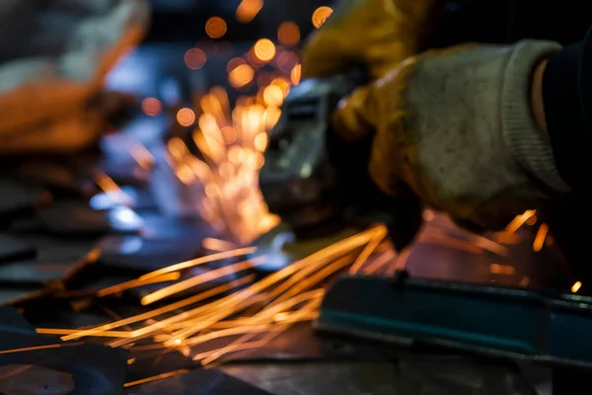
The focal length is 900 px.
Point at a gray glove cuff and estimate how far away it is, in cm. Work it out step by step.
Pixel: (523, 116)
Edges: (519, 42), (539, 179)
Size in pixels = sqrt((539 - 519)^2 + (179 - 42)^2) = 138 px
Actual size: about 8.4 cm
Depth = focal length * actual size / size in pixels = 900 * 8.4 / 138 = 54.8 cm
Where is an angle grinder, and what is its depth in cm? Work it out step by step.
Pixel: (324, 180)
Edges: (302, 83), (337, 239)
Size in pixels = sqrt((337 - 302)^2 + (239 - 83)^2) = 160 px
Actual size: about 13.6 cm
Depth = focal length * actual size / size in pixels = 900 * 13.6 / 160 = 76.5 cm
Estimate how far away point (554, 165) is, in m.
0.541
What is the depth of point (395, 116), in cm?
60.8
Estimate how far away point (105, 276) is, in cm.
72.5
